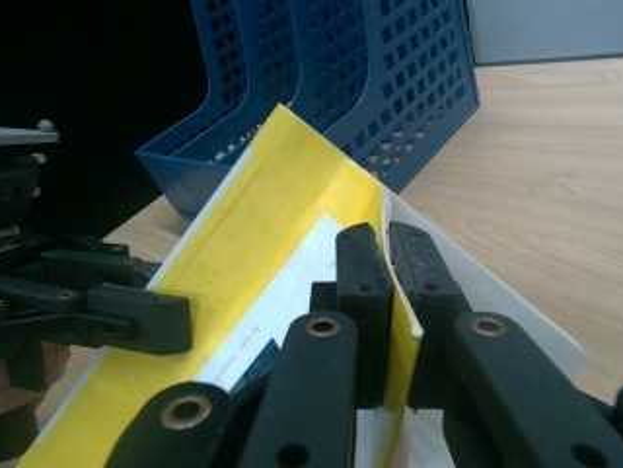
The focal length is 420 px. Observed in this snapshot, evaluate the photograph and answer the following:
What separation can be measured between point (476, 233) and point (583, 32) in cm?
163.4

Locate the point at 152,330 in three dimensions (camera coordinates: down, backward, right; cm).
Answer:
(3.7, -16.5, -6.0)

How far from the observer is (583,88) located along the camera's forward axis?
37.7 cm

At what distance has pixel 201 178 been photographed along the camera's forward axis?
0.371m

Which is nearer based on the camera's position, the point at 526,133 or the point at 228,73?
the point at 526,133

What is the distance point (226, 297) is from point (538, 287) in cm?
17.9

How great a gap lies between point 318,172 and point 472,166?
23.3cm

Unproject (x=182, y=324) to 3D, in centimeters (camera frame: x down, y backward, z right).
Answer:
(3.5, -16.7, -5.0)

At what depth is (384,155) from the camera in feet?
1.132

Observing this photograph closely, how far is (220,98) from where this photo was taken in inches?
19.80

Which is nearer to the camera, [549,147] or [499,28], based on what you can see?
[549,147]

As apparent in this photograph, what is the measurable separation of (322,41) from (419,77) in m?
0.094

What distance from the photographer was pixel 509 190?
311 mm

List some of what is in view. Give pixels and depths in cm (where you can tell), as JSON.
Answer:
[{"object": "white pages", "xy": [514, 303]}, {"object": "book", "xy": [254, 246], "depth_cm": 17.0}]

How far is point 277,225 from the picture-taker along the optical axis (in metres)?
0.168

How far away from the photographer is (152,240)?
1.609 ft

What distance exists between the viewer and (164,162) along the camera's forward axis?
1.340 feet

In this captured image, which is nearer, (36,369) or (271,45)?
(36,369)
